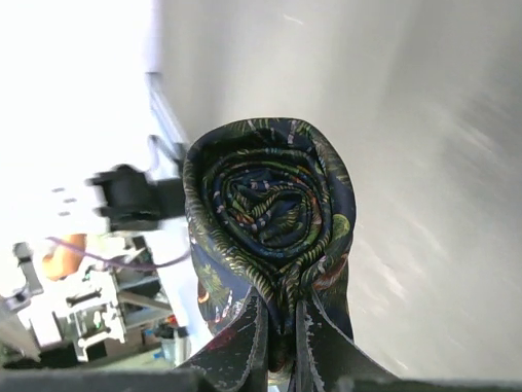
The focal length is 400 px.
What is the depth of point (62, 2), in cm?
63.7
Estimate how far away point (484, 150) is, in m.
0.20
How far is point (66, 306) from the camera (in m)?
2.90
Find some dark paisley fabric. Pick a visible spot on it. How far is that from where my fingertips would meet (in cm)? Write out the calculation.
Where the fingertips would meet: at (286, 292), depth ≈ 14.9 cm
Dark paisley fabric: at (270, 206), depth ≈ 14.5 cm
Forward = object depth - fingertip depth = 14.5 - 14.9 = -0.4 cm
Right of the fingertips ≈ -0.6 cm
Down from the fingertips ≈ -3.2 cm
Distance = √(forward² + right² + down²) = √((-0.4)² + (-0.6)² + (-3.2)²) = 3.3 cm
